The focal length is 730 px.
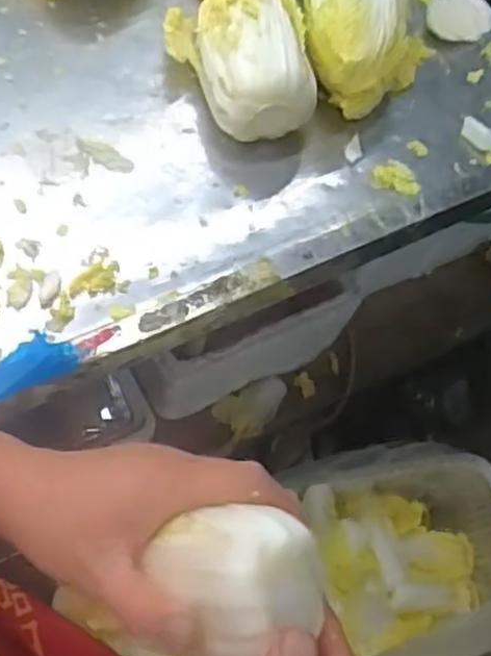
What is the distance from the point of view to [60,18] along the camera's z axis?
62.2 cm

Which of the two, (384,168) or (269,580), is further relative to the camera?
(384,168)

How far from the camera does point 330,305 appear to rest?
962 mm

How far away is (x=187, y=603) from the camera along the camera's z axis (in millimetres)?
283

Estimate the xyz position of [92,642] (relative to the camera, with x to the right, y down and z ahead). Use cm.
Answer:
(-13.1, 26.9, 58.8)

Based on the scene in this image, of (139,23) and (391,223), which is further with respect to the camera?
(139,23)

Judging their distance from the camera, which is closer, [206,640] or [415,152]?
[206,640]

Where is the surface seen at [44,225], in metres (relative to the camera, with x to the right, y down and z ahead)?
(-0.147, -0.073, 0.529)

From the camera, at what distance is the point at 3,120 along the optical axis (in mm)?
565

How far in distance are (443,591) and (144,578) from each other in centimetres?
86.9

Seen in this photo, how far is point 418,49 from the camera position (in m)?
0.632

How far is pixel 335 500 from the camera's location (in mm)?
977

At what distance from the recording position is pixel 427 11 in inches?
25.47

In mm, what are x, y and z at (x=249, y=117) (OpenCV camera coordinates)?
(0, -148, 543)

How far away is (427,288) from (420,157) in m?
0.643

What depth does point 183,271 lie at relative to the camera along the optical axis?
1.703 feet

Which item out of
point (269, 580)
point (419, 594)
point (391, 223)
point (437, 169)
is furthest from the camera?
point (419, 594)

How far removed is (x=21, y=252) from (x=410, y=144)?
1.005 feet

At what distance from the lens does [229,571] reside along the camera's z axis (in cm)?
27.9

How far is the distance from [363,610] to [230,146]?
25.98 inches

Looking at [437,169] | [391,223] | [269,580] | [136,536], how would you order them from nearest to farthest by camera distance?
[269,580], [136,536], [391,223], [437,169]

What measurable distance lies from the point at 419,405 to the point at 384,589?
449 millimetres

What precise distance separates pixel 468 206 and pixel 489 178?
0.029m
